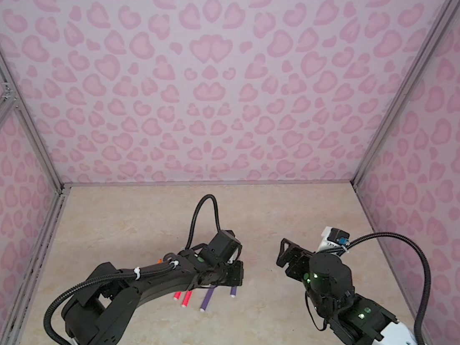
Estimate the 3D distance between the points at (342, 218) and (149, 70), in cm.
83.1
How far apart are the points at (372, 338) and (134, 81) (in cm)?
88.3
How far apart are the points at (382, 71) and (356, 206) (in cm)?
46.4
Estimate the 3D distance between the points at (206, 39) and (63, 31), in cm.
39.0
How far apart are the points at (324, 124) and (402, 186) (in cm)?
32.1
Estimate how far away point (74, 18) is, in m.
0.822
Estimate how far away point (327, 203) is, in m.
1.190
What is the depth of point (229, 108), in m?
1.028
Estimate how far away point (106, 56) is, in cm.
89.8
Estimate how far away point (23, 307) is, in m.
0.940
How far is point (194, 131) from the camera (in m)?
1.087
